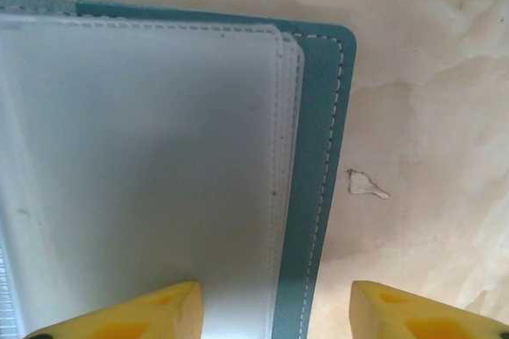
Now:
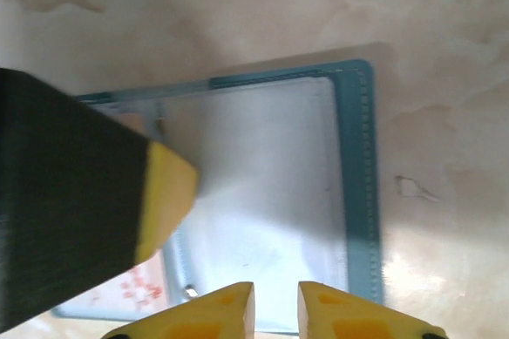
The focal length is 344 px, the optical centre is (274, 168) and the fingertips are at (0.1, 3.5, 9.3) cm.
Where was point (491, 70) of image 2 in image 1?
[460, 44]
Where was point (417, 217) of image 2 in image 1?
[364, 218]
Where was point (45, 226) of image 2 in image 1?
out of view
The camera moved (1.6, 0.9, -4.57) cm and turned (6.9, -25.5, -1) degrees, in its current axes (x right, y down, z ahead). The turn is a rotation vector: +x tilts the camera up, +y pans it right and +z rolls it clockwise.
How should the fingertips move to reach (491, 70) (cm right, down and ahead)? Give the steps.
Same point in image 1: (460, 44)
Lens distortion: small
Without the rotation = (460, 44) rotated by (-6.9, 25.5, 1) degrees = (730, 49)
Shift in x = 730 - 491 = 239 px
Pixels from centre = 730 - 274 = 456 px
Depth = (focal length × move right - pixels from centre × move ahead) / shift = (344 × 1.6 - 456 × (-4.57)) / 239 = (550.4 - (-2083.92)) / 239 = 2634.32 / 239 = 11.0 cm
Right of the camera = (x - centre x) × depth / focal length = (491 - 274) × 11.0 / 344 = 6.9 cm
Down from the camera = (y - centre y) × depth / focal length = (70 - 168) × 11.0 / 344 = -3.1 cm
Offset = (right, down, depth) - fingertips = (6.9, -3.1, 11.0) - (0.1, 3.5, 9.3) = (6.8, -6.6, 1.7) cm
Is that point where the fingertips would close? no
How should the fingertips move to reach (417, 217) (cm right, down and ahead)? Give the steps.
Same point in image 1: (364, 218)
Lens distortion: small
Without the rotation = (364, 218) rotated by (-6.9, 25.5, 1) degrees = (569, 285)
Shift in x = 569 - 417 = 152 px
Pixels from centre = 569 - 274 = 295 px
Depth = (focal length × move right - pixels from centre × move ahead) / shift = (344 × 1.6 - 295 × (-4.57)) / 152 = (550.4 - (-1348.15)) / 152 = 1898.55 / 152 = 12.5 cm
Right of the camera = (x - centre x) × depth / focal length = (417 - 274) × 12.5 / 344 = 5.2 cm
Down from the camera = (y - centre y) × depth / focal length = (217 - 168) × 12.5 / 344 = 1.8 cm
Offset = (right, down, depth) - fingertips = (5.2, 1.8, 12.5) - (0.1, 3.5, 9.3) = (5.1, -1.7, 3.2) cm
Is that point where the fingertips would close? no
